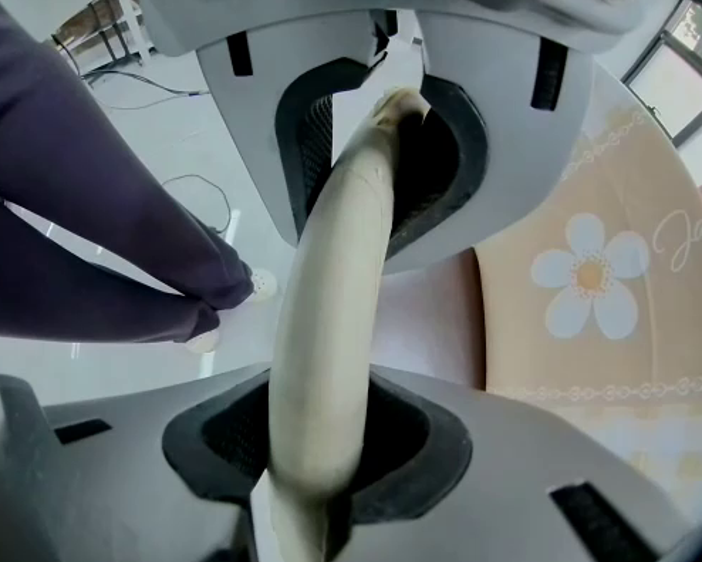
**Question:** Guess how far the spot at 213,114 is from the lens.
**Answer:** 857 mm

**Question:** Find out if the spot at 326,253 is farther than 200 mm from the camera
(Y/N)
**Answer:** N

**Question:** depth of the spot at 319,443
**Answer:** 70 mm

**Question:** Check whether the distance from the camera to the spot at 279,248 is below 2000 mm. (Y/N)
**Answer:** Y

